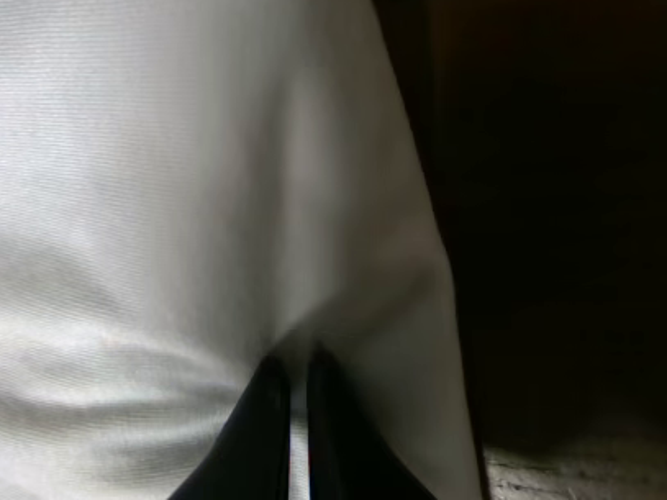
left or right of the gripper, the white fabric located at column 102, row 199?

Left

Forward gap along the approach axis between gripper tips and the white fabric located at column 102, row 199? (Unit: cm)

1.8 cm

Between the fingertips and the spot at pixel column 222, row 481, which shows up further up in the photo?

The fingertips

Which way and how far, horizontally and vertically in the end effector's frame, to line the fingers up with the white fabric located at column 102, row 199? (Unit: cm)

3.6 cm to the left / 3.1 cm up

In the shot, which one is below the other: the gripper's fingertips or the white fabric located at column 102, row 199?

The gripper's fingertips

